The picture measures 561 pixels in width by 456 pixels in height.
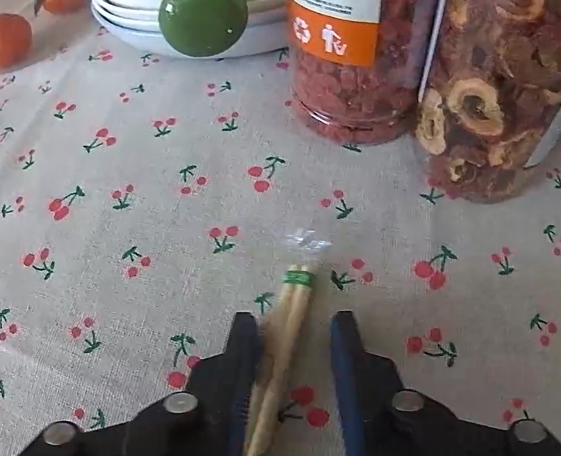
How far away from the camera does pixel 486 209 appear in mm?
146

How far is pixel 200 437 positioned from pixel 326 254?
8.3 centimetres

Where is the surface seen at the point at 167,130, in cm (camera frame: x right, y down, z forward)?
(-5.1, -4.3, 17.4)

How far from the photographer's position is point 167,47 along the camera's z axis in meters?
0.182

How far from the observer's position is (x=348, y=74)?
135 mm

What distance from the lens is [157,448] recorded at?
0.063m

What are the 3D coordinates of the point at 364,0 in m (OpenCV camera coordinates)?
(0.025, -0.069, 0.107)

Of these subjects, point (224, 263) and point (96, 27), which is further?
point (96, 27)

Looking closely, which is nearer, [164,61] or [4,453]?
[4,453]

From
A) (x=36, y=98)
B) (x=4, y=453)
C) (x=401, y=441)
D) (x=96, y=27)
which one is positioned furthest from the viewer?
(x=96, y=27)

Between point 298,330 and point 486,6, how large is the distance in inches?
4.40

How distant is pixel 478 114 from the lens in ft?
0.381

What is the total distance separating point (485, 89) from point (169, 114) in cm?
13.5

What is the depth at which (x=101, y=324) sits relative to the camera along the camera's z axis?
0.130 metres

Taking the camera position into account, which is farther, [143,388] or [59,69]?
[59,69]

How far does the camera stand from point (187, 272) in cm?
13.9

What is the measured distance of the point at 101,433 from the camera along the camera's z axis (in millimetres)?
72

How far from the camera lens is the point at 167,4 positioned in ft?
0.381

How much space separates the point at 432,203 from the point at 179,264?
9.7 centimetres

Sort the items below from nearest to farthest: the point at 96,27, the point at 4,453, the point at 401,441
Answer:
the point at 401,441
the point at 4,453
the point at 96,27

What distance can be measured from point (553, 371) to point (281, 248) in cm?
10.8

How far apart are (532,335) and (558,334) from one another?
12mm

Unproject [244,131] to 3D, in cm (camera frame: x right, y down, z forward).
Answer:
(-1.6, -4.2, 17.1)
